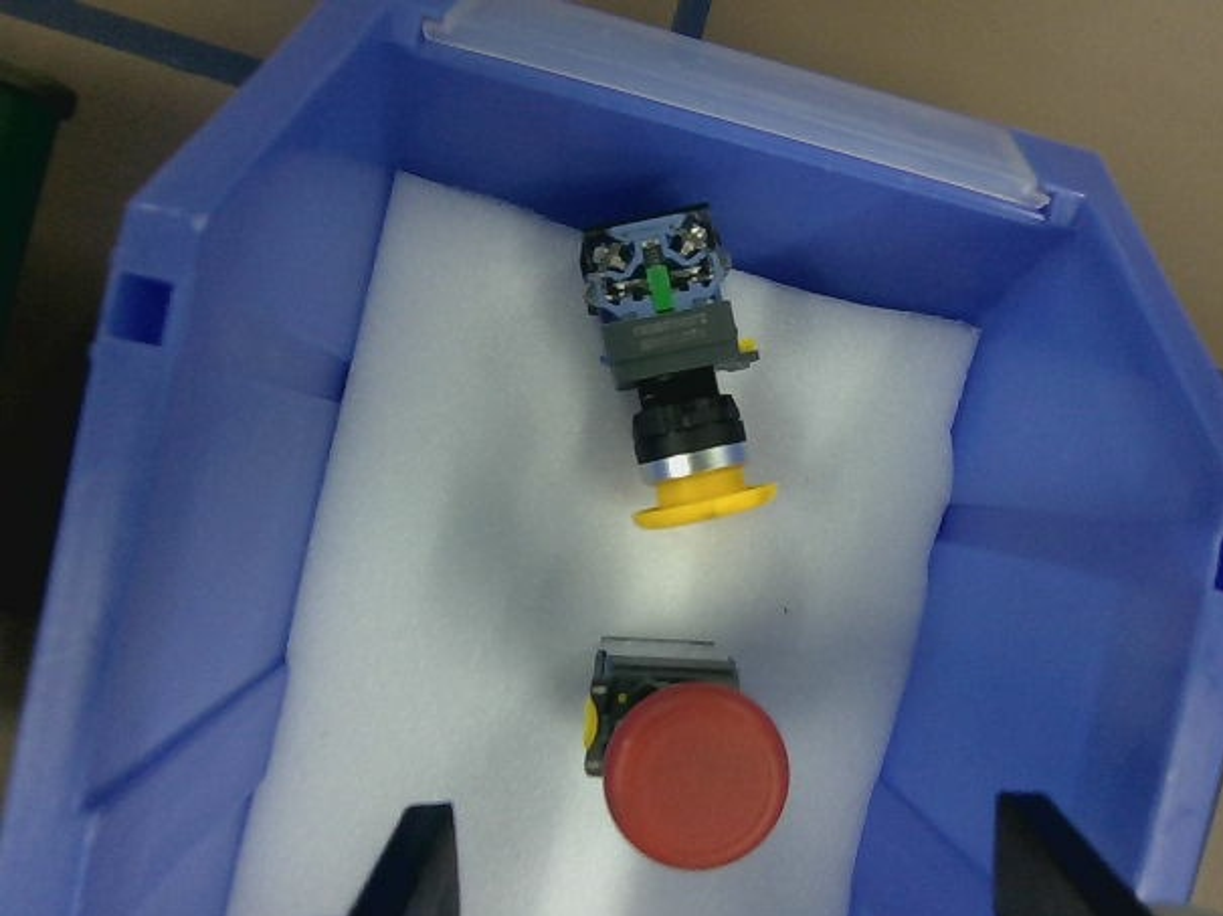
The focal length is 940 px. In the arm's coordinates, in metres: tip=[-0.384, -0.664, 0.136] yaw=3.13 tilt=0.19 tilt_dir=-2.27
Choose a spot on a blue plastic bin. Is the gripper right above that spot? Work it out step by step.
Blue plastic bin: at (1102, 561)
Spot straight below the gripper: (692, 776)
Offset right in the image ≈ 0.091 m
Offset up in the image ≈ 0.041 m
Image right, in the arm's axes = (cos(yaw), sin(yaw)) = (cos(3.13), sin(3.13)) = (-1.000, 0.012)
Image up, in the arm's axes = (-sin(yaw), cos(yaw)) = (-0.012, -1.000)
Move = offset right × image right + offset up × image up = 0.091 × (-1.000, 0.012) + 0.041 × (-0.012, -1.000) = (-0.091, -0.040) m
Goal = tip + move = (-0.384, -0.664) + (-0.091, -0.040) = (-0.475, -0.704) m
Distance to move = √((-0.091)² + (-0.040)²) = 0.099 m
Lined up (within 0.02 m)? 0.099 ≥ 0.02, so no
